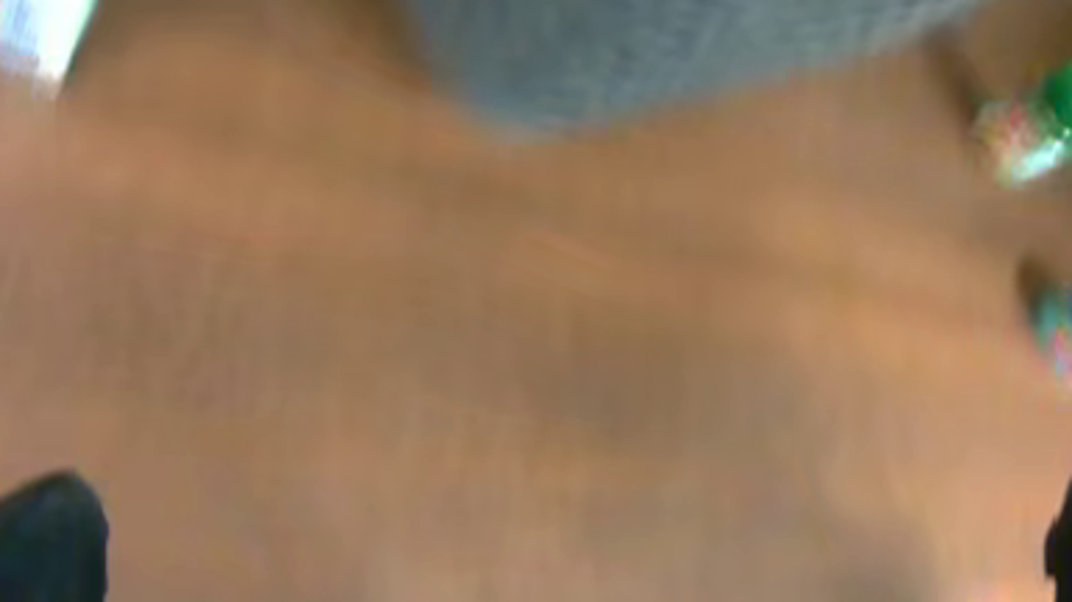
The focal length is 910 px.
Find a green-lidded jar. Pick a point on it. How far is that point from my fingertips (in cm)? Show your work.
Where the fingertips would meet: at (602, 523), depth ≈ 9.5 cm
Green-lidded jar: at (1045, 129), depth ≈ 67.2 cm
Ahead = object depth - fingertip depth = 67.2 - 9.5 = 57.7 cm
Right of the fingertips ≈ 32.4 cm
Down from the fingertips ≈ -8.8 cm
Straight-line distance = √(ahead² + right² + down²) = √(57.7² + 32.4² + (-8.8)²) = 66.8 cm
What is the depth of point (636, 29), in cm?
33.4
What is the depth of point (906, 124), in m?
0.666
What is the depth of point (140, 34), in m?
0.340
